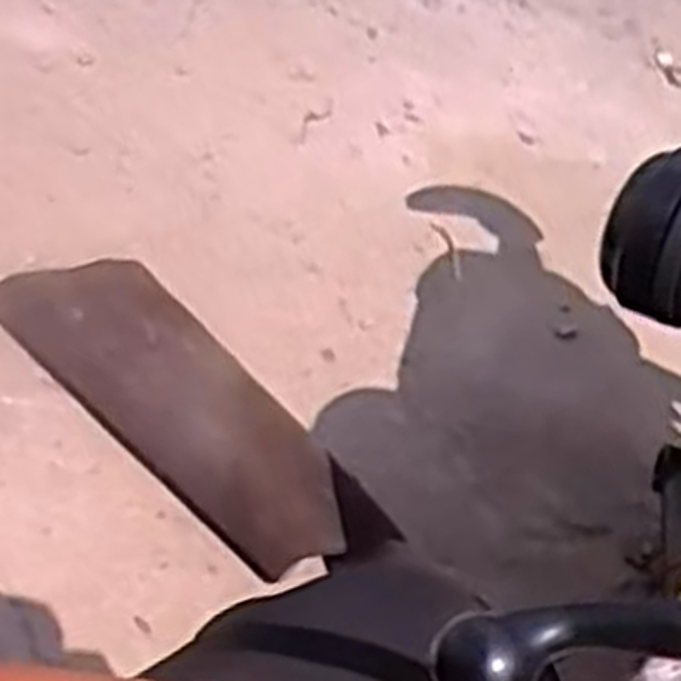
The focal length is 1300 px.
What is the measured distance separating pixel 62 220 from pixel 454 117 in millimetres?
656

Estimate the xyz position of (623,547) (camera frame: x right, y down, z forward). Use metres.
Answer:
(0.311, 0.231, 1.480)

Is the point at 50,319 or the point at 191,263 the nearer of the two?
the point at 50,319

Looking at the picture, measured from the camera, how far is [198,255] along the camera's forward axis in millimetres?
1633

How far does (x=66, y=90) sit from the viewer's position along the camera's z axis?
1.82 metres

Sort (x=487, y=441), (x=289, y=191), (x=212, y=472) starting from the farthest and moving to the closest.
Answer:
(x=289, y=191)
(x=487, y=441)
(x=212, y=472)

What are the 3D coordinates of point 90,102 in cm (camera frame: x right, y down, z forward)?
(-35.0, -33.3, 181.6)

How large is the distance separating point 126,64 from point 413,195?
45.7 cm

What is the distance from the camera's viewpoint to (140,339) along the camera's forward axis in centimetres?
144.3

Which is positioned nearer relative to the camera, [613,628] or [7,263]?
[613,628]

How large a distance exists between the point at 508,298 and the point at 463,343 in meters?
0.11

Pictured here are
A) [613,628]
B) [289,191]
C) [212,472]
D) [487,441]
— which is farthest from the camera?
[289,191]

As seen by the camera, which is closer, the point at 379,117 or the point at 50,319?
the point at 50,319

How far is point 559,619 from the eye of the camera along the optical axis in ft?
0.72

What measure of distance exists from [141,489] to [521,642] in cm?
118.9

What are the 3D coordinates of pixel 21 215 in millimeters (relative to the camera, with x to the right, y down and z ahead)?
(-406, -160, 1637)

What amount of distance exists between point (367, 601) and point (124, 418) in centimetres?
102.7

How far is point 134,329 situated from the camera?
1.45 m

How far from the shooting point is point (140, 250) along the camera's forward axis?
1.61 meters

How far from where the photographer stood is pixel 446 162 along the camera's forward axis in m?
1.92

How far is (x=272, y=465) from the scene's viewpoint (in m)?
1.39

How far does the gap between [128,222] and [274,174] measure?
225 millimetres

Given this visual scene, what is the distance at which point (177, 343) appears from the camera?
1443 millimetres
